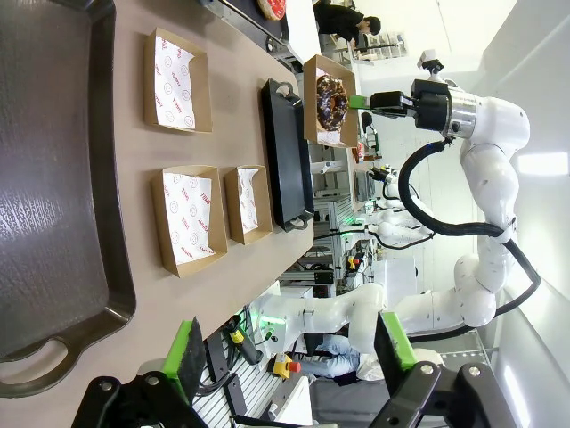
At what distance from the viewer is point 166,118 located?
1.411ft

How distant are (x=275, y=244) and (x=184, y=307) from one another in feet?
1.18

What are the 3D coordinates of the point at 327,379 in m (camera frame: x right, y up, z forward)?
(0.437, -1.634, 2.985)

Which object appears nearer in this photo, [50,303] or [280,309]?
[50,303]

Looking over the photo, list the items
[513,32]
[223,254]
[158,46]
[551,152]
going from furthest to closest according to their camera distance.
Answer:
[513,32]
[551,152]
[223,254]
[158,46]

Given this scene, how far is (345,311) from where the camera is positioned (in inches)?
36.74

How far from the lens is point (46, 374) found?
20.7cm

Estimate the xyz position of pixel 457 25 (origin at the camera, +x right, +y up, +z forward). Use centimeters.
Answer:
(225.3, 251.1, 323.6)

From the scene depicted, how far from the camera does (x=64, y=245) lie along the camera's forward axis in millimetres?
268

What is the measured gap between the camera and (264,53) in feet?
2.55

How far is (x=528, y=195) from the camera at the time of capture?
276.7 centimetres

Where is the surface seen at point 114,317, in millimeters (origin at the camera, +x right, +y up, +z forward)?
(-184, -108, 305)

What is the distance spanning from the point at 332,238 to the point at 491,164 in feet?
6.48

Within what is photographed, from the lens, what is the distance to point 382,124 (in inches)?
162.02

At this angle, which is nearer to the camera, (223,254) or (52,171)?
(52,171)

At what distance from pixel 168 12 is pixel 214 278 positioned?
0.45 m

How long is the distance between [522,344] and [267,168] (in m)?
3.72

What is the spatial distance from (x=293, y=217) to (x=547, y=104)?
301.1cm

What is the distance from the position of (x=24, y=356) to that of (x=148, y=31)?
43.5cm

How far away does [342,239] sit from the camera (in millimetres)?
2448

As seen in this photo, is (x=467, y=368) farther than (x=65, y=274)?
No

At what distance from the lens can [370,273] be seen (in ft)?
9.13

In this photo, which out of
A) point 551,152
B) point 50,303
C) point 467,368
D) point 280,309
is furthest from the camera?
point 551,152
